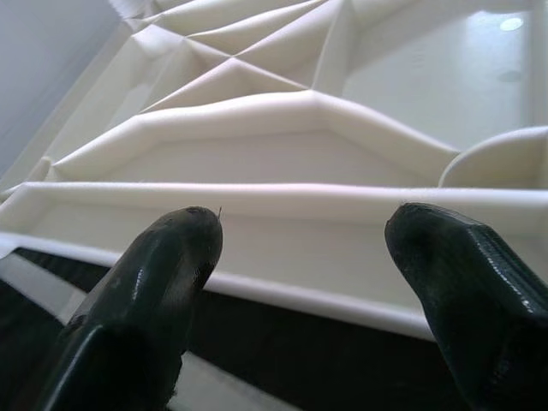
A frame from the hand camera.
camera distance the point at (33, 267) minus the point at (182, 320): 19.2 centimeters.
the point at (486, 380) z distance from camera: 6.2 centimeters.
the point at (491, 251) depth value: 6.4 centimeters.
camera depth of the point at (485, 271): 6.2 centimeters.
the point at (51, 313) depth: 23.7 centimeters.
distance camera to the point at (181, 282): 7.1 centimeters.
